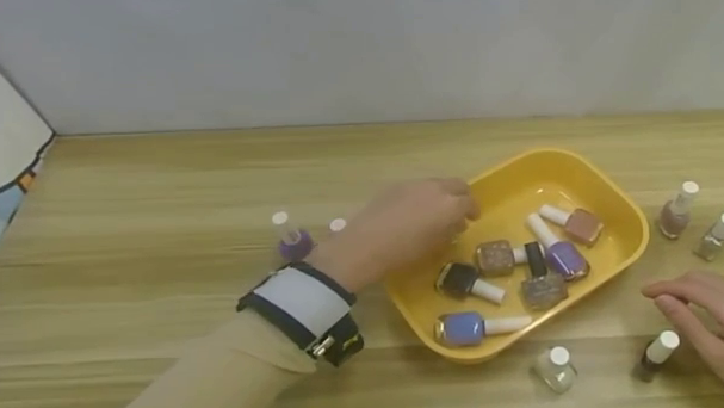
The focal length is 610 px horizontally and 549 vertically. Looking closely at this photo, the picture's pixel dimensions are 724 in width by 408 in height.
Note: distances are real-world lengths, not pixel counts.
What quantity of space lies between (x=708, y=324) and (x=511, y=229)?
216 mm

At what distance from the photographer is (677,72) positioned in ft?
2.078

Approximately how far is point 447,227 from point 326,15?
0.966ft

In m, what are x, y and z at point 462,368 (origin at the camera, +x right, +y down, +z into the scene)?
(0.092, 0.163, 0.562)

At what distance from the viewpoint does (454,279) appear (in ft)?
1.968

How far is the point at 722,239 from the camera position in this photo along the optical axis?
54.2cm

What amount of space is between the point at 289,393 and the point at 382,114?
1.119ft

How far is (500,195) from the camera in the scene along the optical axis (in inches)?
24.89

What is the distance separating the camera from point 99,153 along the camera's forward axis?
77.4cm

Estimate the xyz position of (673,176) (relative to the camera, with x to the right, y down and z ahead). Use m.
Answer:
(0.340, -0.030, 0.620)

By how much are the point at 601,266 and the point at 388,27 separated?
1.144 ft

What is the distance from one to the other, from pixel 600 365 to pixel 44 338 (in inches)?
19.87

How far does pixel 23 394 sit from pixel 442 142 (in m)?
0.463

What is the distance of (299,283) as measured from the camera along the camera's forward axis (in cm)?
44.3

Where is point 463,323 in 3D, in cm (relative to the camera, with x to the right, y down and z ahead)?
(9.4, 12.1, 57.0)

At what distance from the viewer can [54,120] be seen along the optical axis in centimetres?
76.1

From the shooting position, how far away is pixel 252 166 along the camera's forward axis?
0.716 metres

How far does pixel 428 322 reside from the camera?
57.9 centimetres
